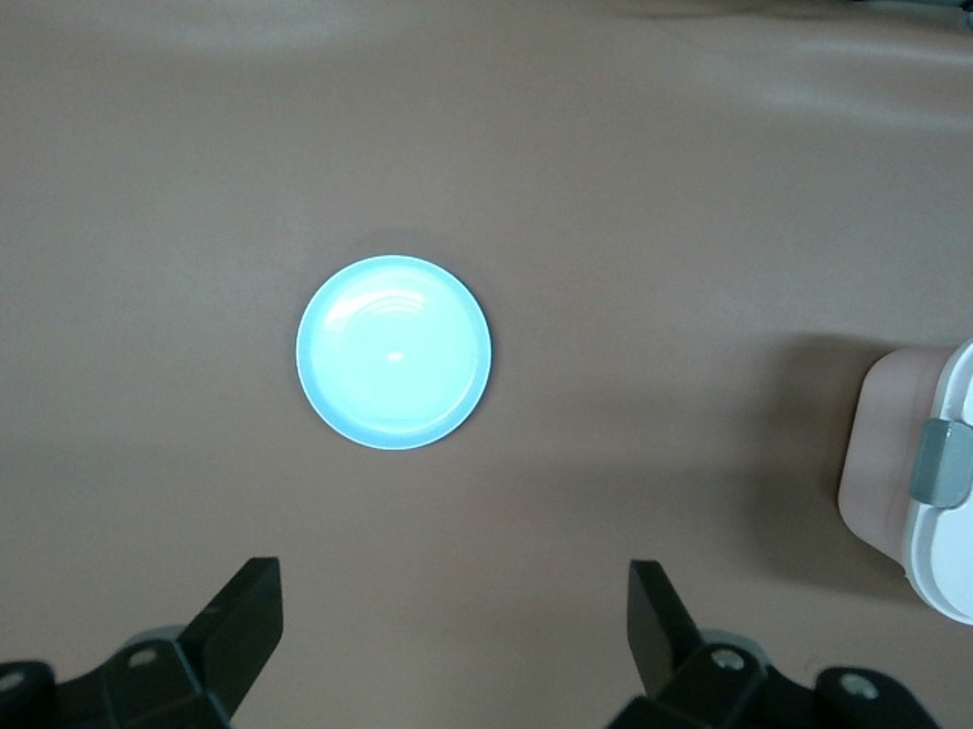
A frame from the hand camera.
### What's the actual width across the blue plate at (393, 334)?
Looks like 18.6 cm.

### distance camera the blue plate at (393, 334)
The depth is 57.4 cm.

